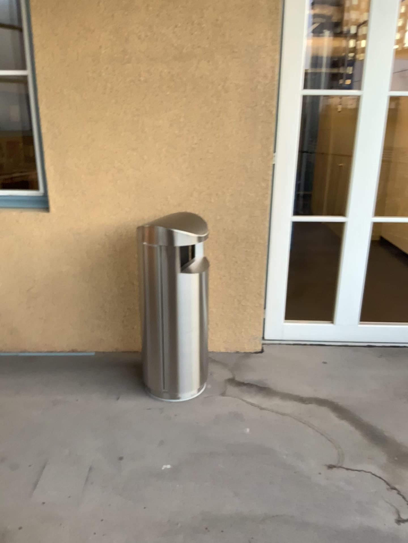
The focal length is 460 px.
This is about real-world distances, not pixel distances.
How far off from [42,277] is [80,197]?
24.4 inches

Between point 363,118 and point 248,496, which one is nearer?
point 248,496

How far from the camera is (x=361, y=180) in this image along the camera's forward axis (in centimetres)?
293

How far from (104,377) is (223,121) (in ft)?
5.75

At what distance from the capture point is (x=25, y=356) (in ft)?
10.4

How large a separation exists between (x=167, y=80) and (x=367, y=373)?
2185 mm

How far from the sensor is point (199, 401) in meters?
2.63

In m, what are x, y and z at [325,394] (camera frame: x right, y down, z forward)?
(0.72, 0.77, 2.70)

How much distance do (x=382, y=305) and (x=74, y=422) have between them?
2741 mm

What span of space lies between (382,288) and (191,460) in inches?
113

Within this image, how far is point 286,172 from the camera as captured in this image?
297 cm

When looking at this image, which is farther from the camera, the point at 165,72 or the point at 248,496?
the point at 165,72

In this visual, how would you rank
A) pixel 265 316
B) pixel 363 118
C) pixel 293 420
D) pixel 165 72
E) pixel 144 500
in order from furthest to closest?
pixel 265 316 → pixel 363 118 → pixel 165 72 → pixel 293 420 → pixel 144 500

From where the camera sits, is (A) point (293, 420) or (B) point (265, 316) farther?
(B) point (265, 316)

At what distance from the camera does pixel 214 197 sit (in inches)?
113

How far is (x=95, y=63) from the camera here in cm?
262

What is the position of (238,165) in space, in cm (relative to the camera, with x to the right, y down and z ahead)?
(21, -62, 280)

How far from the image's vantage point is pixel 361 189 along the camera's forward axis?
116 inches

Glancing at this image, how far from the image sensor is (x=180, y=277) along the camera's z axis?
2.41m

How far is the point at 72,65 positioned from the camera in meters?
2.64

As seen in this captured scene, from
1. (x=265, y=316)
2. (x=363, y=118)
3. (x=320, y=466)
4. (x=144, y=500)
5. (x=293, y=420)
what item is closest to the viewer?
(x=144, y=500)

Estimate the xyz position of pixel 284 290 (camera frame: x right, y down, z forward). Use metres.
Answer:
(0.72, 0.22, 4.01)

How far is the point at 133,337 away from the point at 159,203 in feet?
3.15
